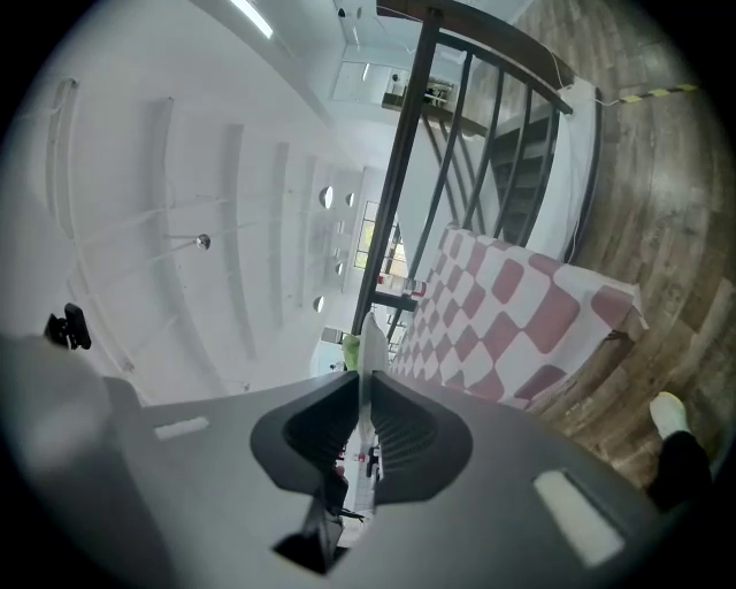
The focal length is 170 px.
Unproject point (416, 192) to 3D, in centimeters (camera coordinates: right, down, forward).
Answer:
(58.0, -119.2, 191.8)

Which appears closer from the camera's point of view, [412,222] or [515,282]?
[515,282]

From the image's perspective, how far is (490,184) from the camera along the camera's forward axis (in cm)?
177.1

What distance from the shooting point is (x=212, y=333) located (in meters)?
2.764

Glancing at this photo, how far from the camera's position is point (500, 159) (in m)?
1.478

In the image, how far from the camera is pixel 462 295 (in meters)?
0.470

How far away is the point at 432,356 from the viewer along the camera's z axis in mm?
561

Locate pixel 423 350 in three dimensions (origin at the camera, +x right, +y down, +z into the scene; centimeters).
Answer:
(21.6, 23.6, 65.3)

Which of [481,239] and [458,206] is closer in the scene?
[481,239]

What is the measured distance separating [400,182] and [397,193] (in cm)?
5.3

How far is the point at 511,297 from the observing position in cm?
28.5

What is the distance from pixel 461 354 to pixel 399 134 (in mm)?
856

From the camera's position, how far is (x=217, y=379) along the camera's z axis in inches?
114.88

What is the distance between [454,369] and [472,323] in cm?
13.3

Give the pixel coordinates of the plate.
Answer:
(368, 351)

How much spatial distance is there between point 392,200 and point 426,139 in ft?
5.928

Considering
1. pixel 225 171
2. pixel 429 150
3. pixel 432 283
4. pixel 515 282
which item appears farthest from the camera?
pixel 225 171

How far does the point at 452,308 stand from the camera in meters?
0.512
